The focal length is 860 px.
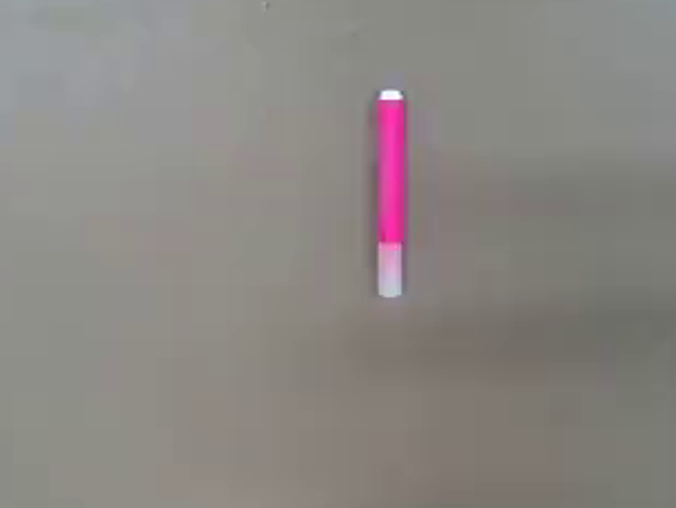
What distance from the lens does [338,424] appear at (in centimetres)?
59.3

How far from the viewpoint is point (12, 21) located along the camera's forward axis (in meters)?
0.54

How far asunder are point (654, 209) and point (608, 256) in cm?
4.2

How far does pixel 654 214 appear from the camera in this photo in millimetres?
576

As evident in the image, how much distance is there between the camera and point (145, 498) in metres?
0.60

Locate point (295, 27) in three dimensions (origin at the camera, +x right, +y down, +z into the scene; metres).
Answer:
(-0.027, -0.141, 0.546)

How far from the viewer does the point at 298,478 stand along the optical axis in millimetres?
599

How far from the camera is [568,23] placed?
553 millimetres

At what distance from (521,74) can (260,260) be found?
8.10 inches

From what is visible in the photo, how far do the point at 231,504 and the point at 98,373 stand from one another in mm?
132

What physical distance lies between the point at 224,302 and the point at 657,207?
29.2 cm

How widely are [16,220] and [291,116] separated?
193 mm

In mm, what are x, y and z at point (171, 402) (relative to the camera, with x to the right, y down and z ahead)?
(-115, 103, 586)

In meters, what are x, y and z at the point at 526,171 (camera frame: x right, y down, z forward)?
(0.122, -0.053, 0.568)

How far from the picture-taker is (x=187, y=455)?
1.945 ft

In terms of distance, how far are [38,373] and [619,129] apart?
16.48 inches

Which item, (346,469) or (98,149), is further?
(346,469)

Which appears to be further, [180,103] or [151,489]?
[151,489]

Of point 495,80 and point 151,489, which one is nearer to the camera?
point 495,80

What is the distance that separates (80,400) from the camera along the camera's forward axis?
0.58 metres

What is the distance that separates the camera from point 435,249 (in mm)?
574
